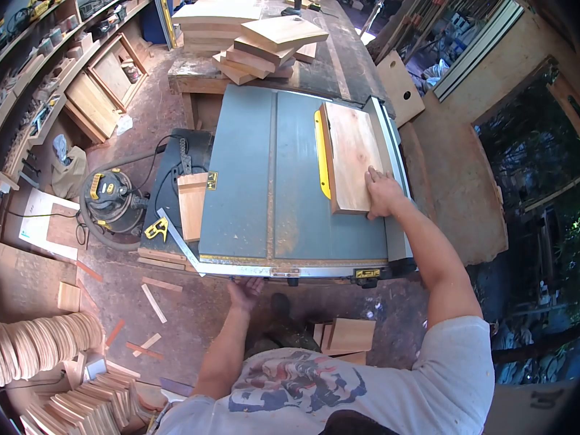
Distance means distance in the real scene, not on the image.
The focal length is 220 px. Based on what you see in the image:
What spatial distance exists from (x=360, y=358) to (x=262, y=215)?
105.4 cm

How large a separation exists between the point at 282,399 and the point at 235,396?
0.235 ft

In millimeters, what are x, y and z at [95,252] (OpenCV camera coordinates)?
(-1241, 233, 1015)

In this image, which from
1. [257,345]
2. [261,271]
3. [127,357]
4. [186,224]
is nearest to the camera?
[261,271]

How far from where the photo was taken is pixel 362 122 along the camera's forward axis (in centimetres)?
68.5

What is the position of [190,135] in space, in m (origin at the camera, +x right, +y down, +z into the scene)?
(-0.451, -0.373, 0.896)

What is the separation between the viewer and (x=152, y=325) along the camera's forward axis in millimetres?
1044

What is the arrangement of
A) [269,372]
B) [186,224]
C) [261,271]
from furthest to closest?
1. [186,224]
2. [261,271]
3. [269,372]

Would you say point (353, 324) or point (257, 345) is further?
point (353, 324)

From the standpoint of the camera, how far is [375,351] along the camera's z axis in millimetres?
1382

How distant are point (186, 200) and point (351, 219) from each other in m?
0.562

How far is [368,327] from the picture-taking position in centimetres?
105.9

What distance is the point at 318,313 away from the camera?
1.299m

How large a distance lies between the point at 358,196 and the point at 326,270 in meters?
0.212

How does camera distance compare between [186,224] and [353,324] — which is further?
[353,324]

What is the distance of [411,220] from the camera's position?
42.2 centimetres

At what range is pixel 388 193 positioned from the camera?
1.649ft

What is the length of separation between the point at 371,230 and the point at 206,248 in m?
0.435

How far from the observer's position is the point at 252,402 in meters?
0.207

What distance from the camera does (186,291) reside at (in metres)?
1.182

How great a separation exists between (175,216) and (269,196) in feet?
1.417

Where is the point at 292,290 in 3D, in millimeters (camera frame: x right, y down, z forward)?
(15, 446, 1318)

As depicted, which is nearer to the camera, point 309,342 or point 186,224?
point 309,342
